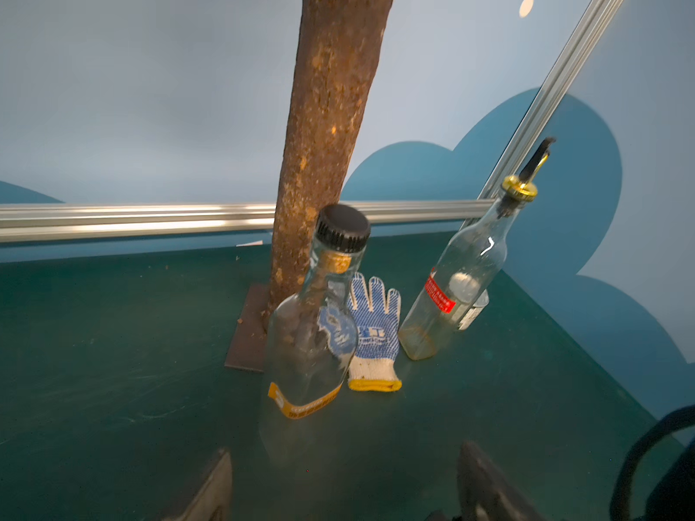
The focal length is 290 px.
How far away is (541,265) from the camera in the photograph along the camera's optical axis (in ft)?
2.13

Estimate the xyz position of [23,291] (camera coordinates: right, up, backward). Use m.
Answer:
(-0.395, -0.035, -0.350)

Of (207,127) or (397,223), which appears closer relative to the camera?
(207,127)

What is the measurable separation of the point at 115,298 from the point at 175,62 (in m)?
0.28

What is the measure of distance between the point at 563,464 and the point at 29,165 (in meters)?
0.76

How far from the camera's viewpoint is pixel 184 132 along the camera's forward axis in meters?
0.40

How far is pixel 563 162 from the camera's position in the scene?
606 millimetres

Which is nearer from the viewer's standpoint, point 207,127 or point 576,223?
point 207,127

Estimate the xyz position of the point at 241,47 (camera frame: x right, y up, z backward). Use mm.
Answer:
(-130, 242, -375)

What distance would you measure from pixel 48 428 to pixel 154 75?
0.36 metres

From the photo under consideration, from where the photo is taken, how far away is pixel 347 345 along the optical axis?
191 millimetres

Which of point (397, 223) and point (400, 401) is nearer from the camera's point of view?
point (400, 401)

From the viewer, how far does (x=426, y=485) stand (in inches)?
12.21

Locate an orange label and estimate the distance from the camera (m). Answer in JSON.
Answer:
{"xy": [299, 409], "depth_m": 0.210}

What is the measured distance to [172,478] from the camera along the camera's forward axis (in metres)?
0.26

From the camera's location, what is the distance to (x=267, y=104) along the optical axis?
425mm

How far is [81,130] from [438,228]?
64.3cm

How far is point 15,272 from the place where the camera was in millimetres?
365
